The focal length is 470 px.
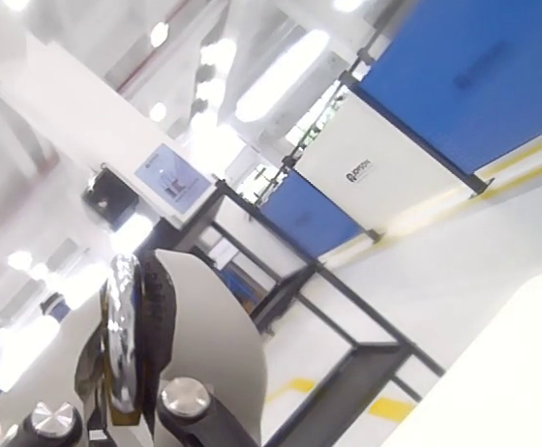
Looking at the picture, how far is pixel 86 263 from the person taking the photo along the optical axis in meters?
5.672

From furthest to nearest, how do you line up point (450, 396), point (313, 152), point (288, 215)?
point (288, 215) > point (313, 152) > point (450, 396)

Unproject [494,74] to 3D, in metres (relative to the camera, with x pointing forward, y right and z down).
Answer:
(2.589, 1.017, -0.694)

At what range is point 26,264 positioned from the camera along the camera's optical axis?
5439 mm

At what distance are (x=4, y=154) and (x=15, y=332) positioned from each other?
2.424 meters

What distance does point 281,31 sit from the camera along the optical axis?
6.052m

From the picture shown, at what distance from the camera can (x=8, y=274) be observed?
5400 millimetres

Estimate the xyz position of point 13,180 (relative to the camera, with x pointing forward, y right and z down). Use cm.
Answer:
(511.3, -300.9, -60.2)

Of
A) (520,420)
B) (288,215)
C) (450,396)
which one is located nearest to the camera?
(520,420)

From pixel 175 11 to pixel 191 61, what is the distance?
0.592m

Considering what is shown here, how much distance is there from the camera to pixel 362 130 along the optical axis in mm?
3254

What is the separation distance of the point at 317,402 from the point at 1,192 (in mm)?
4993

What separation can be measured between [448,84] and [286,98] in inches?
131.92

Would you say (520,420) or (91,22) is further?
(91,22)

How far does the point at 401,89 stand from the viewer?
297.4 cm

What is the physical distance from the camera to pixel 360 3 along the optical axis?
5.400 m

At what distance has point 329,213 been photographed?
410.0cm

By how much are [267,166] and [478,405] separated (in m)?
5.029

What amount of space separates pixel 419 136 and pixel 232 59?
3428 millimetres

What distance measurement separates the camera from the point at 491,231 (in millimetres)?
2621

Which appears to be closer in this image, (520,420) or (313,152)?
(520,420)

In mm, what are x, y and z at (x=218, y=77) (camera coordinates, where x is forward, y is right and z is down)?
(6083, -659, -1834)
